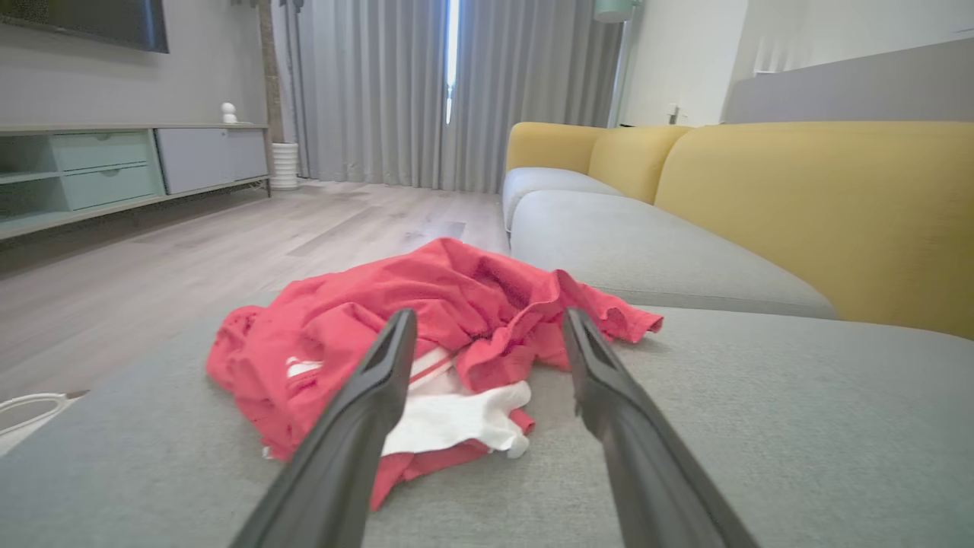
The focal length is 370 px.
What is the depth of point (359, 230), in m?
2.082
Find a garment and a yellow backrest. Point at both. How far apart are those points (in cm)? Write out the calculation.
Garment: at (488, 303), depth ≈ 29.2 cm
Yellow backrest: at (840, 196), depth ≈ 74.3 cm
Difference across the image ≈ 76.1 cm
Depth difference = 74.3 - 29.2 = 45.1 cm
Total distance = sqrt(difference across the image^2 + depth difference^2) = sqrt(76.1^2 + 45.1^2) = 88.5 cm
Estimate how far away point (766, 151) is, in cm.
99.1
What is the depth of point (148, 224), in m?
1.874
